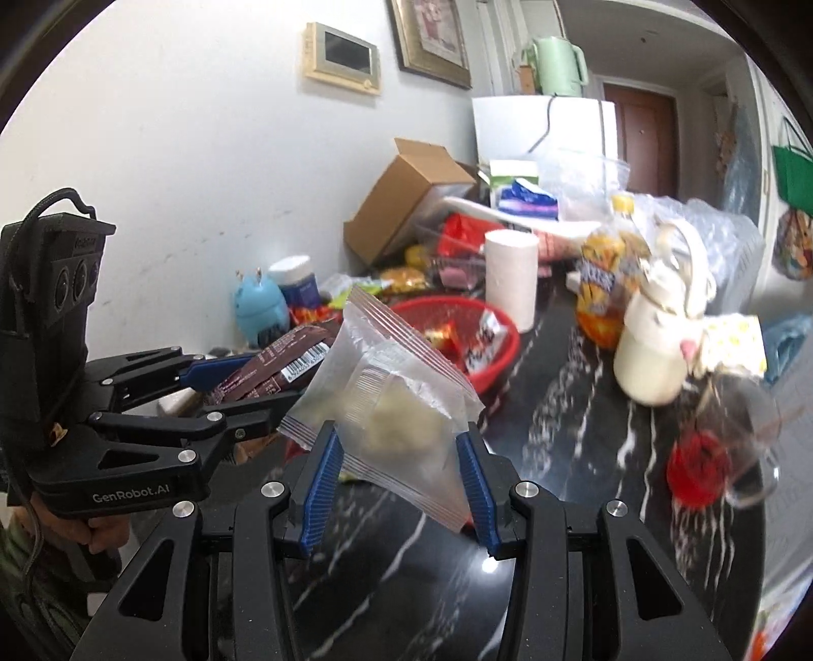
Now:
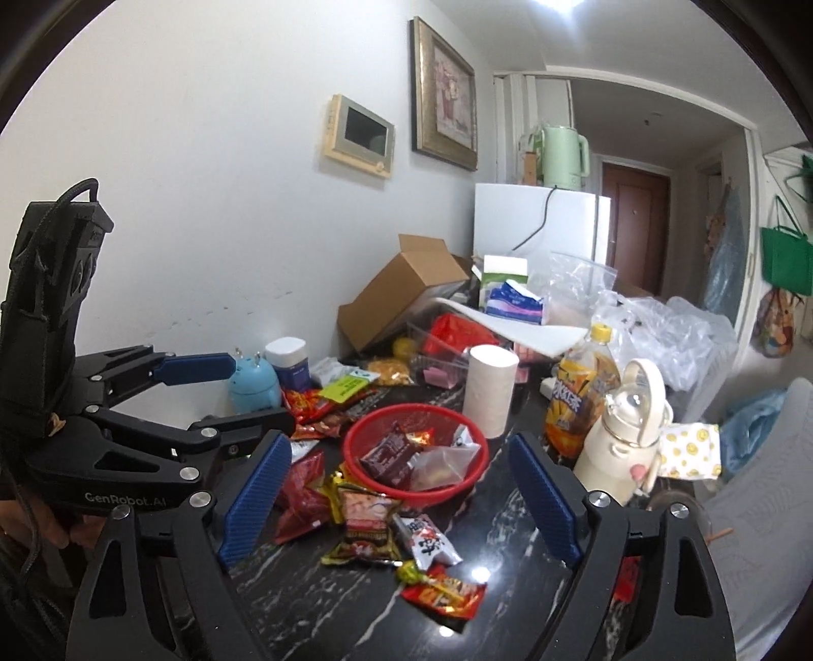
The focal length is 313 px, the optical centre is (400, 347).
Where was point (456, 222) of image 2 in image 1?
[456, 137]
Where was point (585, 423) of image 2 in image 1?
[620, 305]
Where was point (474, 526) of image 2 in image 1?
[513, 422]
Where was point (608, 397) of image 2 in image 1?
[644, 263]
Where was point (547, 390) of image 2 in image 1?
[573, 283]
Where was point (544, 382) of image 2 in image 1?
[569, 276]
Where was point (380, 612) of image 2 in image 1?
[408, 536]
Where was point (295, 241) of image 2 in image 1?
[287, 160]
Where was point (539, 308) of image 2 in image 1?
[554, 204]
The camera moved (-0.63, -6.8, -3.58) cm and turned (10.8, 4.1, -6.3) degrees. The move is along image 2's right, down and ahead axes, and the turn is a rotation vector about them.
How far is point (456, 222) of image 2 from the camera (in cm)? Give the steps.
Same point in image 1: (456, 137)
Lens distortion: too large to triangulate
Depth by eye ≈ 113.3 cm
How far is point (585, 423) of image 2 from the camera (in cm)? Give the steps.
Same point in image 1: (620, 305)
Lens distortion: too large to triangulate
Depth by eye ≈ 37.4 cm
